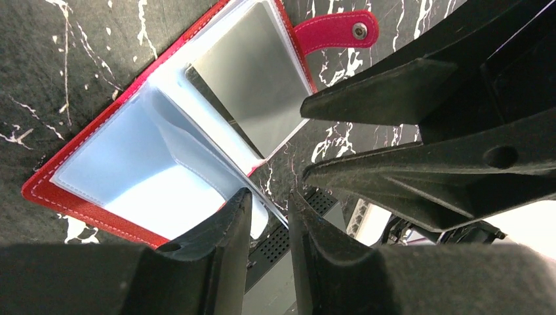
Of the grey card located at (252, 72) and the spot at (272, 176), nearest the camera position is the grey card located at (252, 72).
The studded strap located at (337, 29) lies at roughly 0.165 m from the camera.
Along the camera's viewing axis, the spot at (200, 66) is 0.142 m out.
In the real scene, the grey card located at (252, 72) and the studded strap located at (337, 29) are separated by 0.056 m, point to point.
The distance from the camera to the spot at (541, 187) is 0.107 m.
